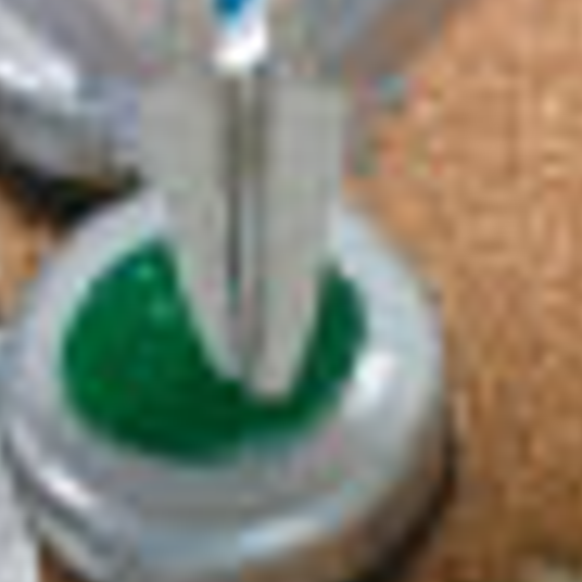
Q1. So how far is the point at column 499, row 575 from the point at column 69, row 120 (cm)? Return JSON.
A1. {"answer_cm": 10.3}

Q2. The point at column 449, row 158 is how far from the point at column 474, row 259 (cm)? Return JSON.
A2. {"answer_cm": 2.4}

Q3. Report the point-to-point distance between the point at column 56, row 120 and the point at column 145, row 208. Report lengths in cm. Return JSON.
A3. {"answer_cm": 2.7}

